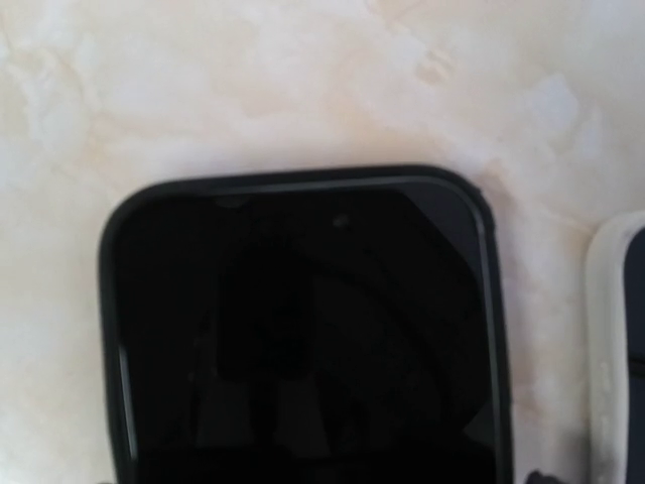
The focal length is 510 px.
> How far away does pixel [31, 216] sit from the point where this was shot? Reply in plain English.
The range from the camera to pixel [31, 216] is 0.099 metres.
> 0.04 metres — is pixel [107, 456] closer than that to the camera? (Y/N)
N.
> How far does pixel [530, 267] lie from the point of view of this shot? Reply in plain English.
From where the picture was taken, pixel [530, 267] is about 0.111 metres away.
> Tell me the distance from the viewpoint to pixel [517, 133]. Reply in plain English.
The z-distance from the camera to pixel [517, 133] is 0.113 metres.
> Guess how far pixel [222, 49] is from the lens. Reply in plain English.
Pixel [222, 49] has a depth from the camera of 0.107 metres.
> Give the depth of pixel [89, 339] relative to the camera. Reply in plain English.
The distance between the camera and pixel [89, 339] comes out to 0.098 metres.
> From where this photo was taken, how far away is pixel [206, 107]? Reply in plain English.
From where the picture was taken, pixel [206, 107] is about 0.105 metres away.
